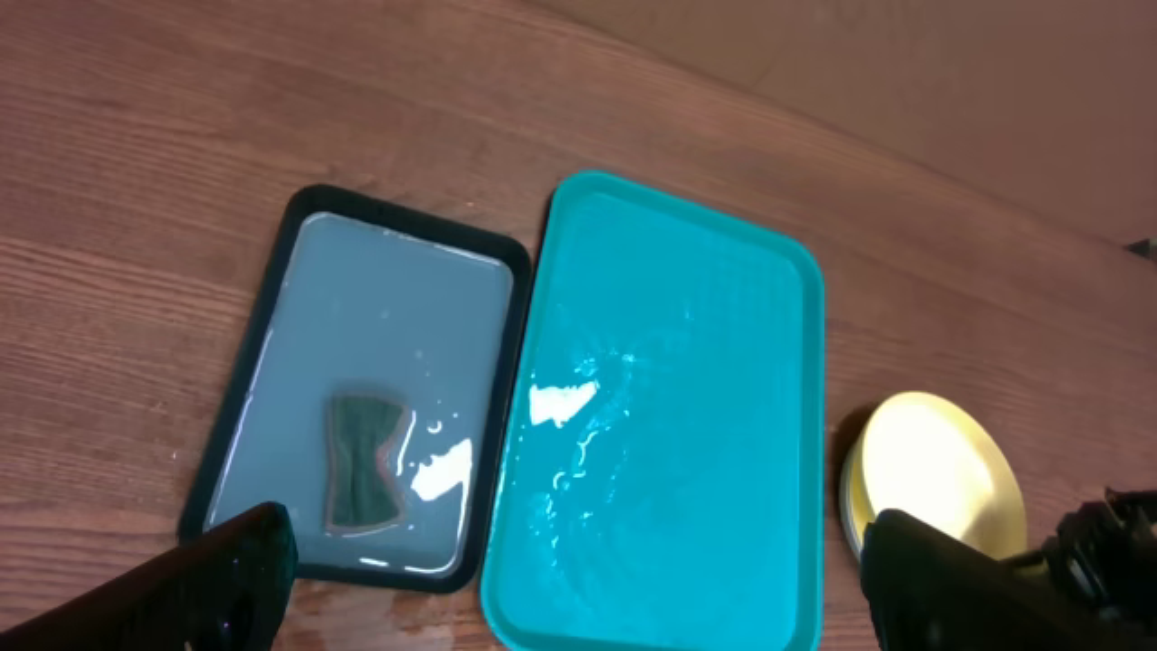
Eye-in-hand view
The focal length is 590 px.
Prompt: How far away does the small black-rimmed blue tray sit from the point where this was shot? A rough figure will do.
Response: 43 cm.

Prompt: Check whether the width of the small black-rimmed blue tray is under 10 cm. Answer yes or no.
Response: No.

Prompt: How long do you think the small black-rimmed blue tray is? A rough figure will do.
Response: 28 cm.

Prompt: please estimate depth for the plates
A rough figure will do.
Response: 60 cm.

